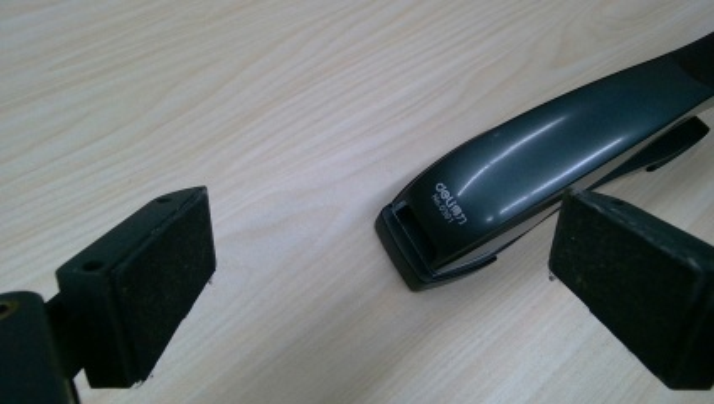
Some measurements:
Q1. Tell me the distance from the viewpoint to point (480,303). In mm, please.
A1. around 189 mm

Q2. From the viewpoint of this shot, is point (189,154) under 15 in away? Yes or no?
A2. yes

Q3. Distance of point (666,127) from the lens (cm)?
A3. around 15.6 cm

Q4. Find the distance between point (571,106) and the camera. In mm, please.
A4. around 160 mm

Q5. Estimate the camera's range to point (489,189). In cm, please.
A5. around 15.6 cm

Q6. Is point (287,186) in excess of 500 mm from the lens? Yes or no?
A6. no

